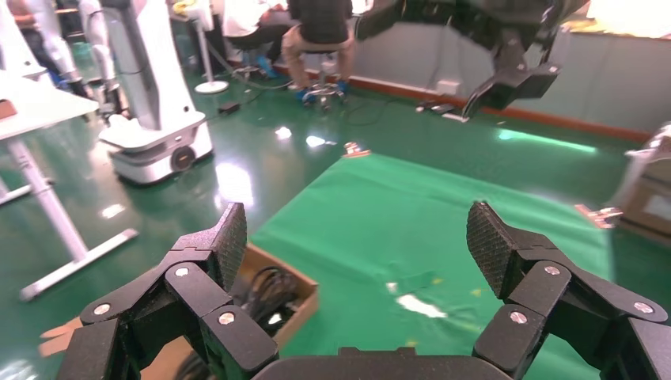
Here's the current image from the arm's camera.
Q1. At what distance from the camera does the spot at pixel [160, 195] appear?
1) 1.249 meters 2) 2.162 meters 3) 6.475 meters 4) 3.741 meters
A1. 2)

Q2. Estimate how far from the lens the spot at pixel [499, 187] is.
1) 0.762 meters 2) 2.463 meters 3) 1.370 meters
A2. 1)

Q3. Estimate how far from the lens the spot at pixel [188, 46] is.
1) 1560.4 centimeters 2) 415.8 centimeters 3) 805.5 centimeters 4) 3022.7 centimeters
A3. 2)

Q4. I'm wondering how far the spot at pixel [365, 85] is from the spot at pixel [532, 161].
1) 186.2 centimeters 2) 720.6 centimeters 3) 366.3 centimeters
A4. 1)

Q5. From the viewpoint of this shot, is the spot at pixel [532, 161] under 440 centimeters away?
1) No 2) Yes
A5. 2)

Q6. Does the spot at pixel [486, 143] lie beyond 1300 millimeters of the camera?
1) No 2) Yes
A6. 2)

